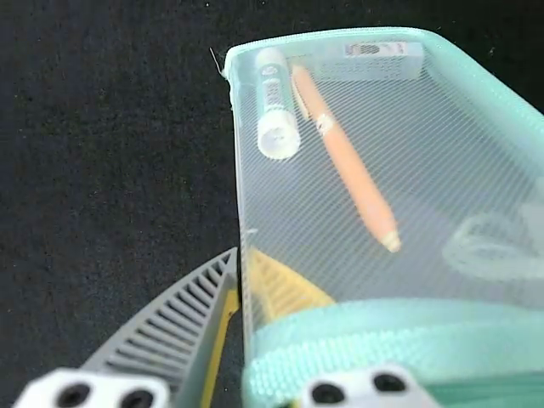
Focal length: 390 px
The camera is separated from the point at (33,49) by 207 millimetres.
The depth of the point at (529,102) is 208 millimetres.
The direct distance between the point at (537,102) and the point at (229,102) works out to 166 millimetres.
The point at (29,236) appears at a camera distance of 234 millimetres.
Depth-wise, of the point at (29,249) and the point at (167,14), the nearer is the point at (167,14).
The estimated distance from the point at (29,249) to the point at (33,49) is 116 millimetres.
